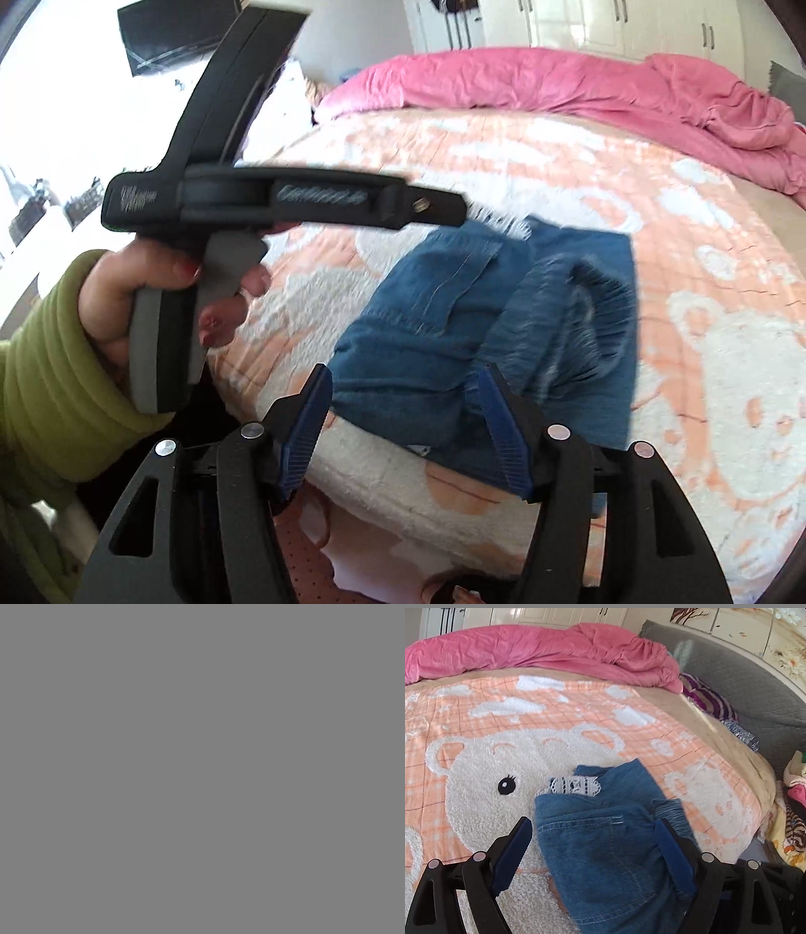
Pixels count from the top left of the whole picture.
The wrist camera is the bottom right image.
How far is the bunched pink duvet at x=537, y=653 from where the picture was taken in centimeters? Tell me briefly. Somewhere near 59.5 centimetres.
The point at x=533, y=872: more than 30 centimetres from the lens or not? no
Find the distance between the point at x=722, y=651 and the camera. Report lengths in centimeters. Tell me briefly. Somewhere near 102.9 centimetres.
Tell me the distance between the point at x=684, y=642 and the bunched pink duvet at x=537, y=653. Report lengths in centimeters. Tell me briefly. Just about 150.6 centimetres.
